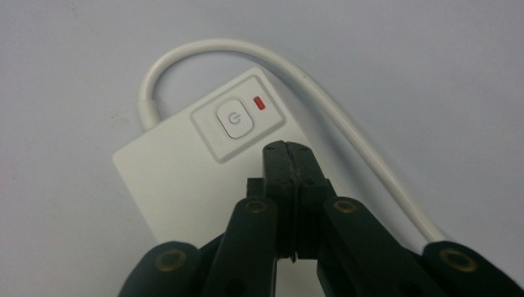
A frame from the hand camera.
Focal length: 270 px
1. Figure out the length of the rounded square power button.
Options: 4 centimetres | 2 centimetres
2 centimetres
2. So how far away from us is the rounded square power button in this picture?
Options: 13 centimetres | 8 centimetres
13 centimetres
